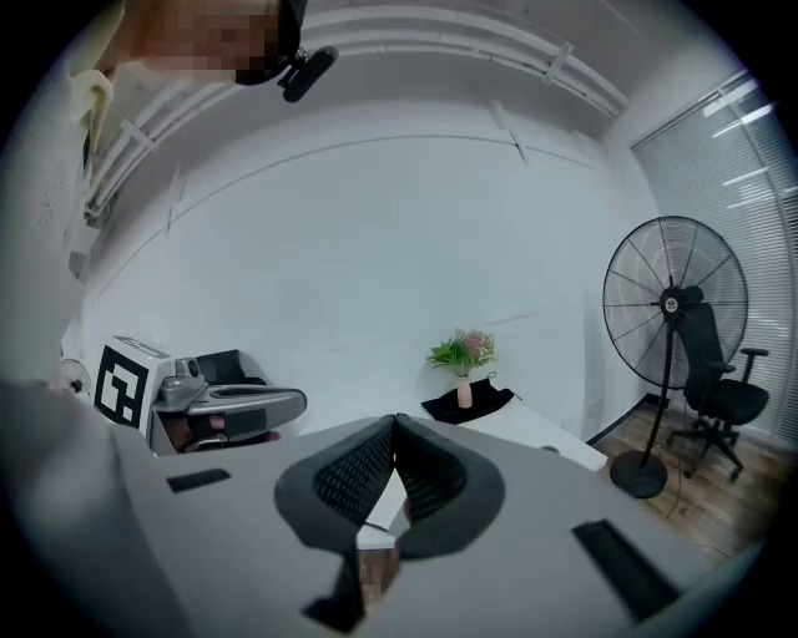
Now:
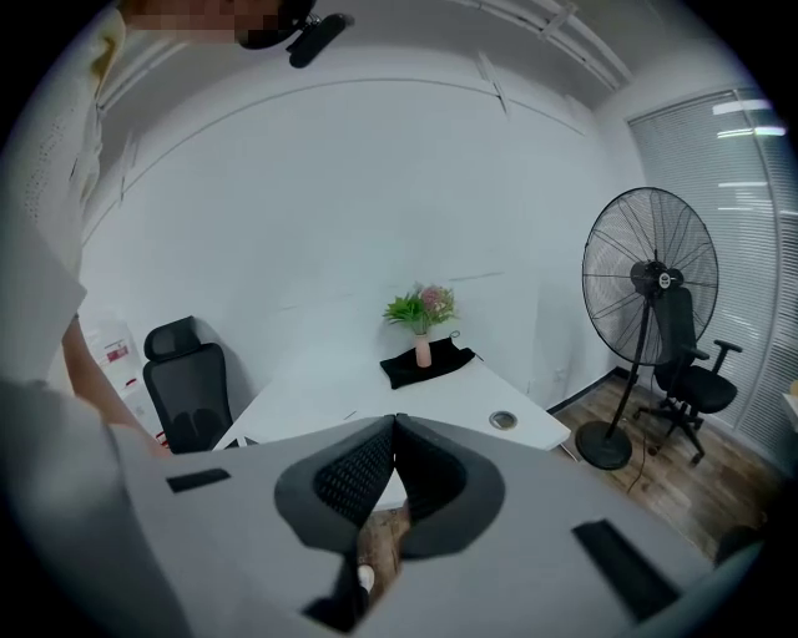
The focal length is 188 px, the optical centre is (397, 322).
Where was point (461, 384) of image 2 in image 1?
[502, 422]
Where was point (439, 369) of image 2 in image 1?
[481, 410]
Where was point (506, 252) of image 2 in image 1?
[536, 294]
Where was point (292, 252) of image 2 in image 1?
[342, 298]
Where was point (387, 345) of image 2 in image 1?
[429, 387]
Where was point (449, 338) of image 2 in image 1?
[487, 378]
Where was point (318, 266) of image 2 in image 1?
[367, 312]
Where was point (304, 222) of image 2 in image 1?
[354, 272]
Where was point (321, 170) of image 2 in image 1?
[368, 224]
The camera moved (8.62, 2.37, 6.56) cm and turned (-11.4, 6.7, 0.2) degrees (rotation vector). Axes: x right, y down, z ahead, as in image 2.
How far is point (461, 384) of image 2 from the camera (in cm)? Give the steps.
Match in image 1: (502, 422)
Lens distortion: too large to triangulate
Depth: about 55.5 cm
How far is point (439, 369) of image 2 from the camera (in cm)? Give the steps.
Match in image 1: (481, 410)
Lens distortion: too large to triangulate
Depth: about 65.7 cm
